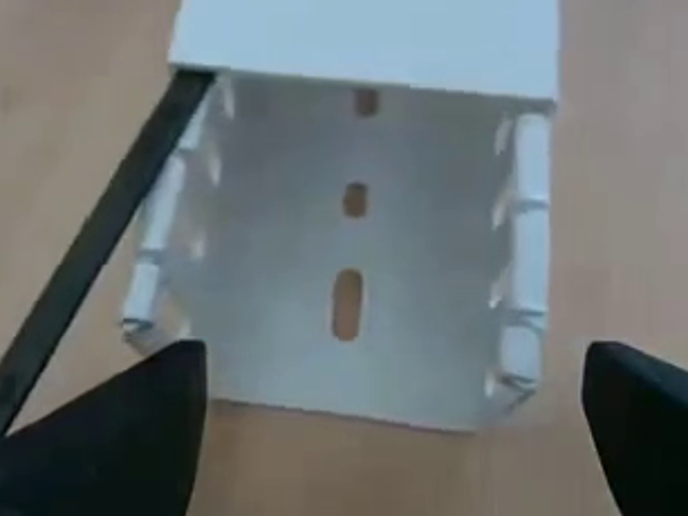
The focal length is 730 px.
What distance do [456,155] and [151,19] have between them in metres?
0.070

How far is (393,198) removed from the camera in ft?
0.453

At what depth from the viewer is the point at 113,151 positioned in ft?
0.460

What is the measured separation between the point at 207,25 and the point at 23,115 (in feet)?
0.193

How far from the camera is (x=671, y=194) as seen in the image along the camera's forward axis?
14.0cm

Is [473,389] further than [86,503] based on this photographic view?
Yes

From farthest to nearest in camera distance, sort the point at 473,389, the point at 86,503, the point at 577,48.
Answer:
the point at 577,48 → the point at 473,389 → the point at 86,503

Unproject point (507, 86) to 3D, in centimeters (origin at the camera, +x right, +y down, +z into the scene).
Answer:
(2.3, -2.4, 10.1)

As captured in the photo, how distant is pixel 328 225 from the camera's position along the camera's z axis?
13.6 centimetres

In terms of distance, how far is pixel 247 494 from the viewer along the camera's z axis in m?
0.120

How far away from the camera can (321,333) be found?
0.423 ft

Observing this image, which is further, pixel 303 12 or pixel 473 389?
pixel 473 389

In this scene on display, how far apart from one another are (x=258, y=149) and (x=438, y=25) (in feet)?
0.159

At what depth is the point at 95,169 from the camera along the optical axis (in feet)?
0.456

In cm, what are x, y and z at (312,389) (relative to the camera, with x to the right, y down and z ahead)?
(-0.6, 2.3, 12.5)

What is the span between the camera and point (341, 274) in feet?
0.435

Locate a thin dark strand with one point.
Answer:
[68,315]

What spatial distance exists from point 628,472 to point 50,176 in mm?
112
